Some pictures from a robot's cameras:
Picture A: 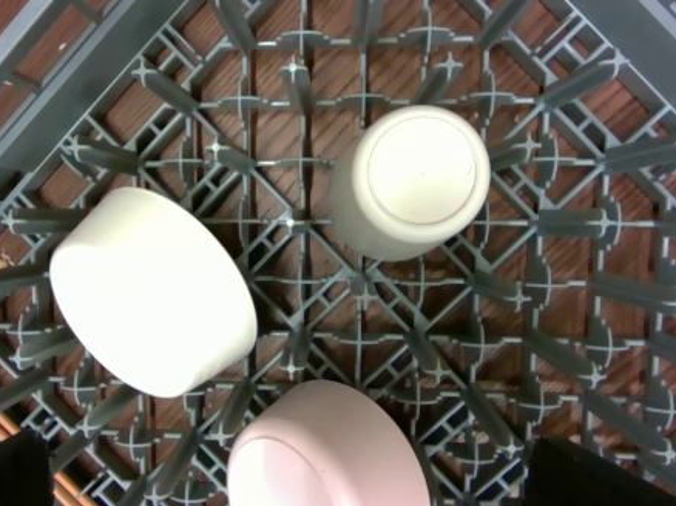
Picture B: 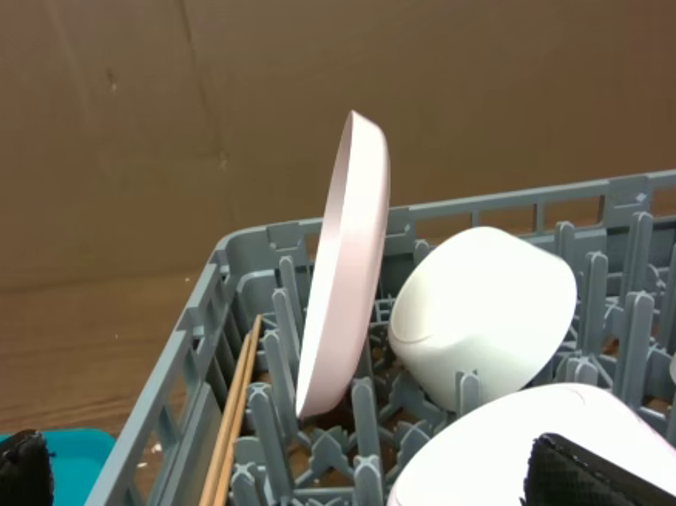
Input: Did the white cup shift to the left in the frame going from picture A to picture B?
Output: No.
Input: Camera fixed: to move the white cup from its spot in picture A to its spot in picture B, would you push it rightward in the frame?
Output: Yes.
